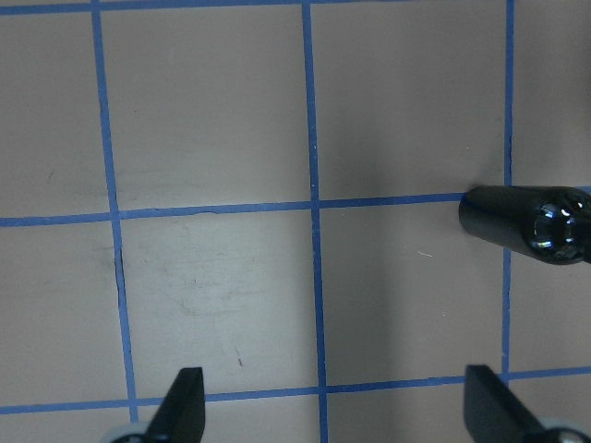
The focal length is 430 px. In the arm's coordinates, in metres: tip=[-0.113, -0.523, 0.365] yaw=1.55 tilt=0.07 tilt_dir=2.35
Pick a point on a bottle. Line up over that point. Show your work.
Bottle: pixel (542, 223)
Spot straight below the gripper: (295, 251)
Offset right in the image ≈ 0.212 m
Offset up in the image ≈ 0.040 m
Image right, in the arm's axes = (cos(yaw), sin(yaw)) = (cos(1.55), sin(1.55)) = (0.021, 1.000)
Image up, in the arm's axes = (-sin(yaw), cos(yaw)) = (-1.000, 0.021)
Move = offset right × image right + offset up × image up = 0.212 × (0.021, 1.000) + 0.040 × (-1.000, 0.021) = (-0.036, 0.213) m
Goal = tip + move = (-0.113, -0.523) + (-0.036, 0.213) = (-0.149, -0.310) m
Length of the move = √((-0.036)² + 0.213²) = 0.216 m
Lined up already (within 0.02 m)? 0.216 ≥ 0.02, so no
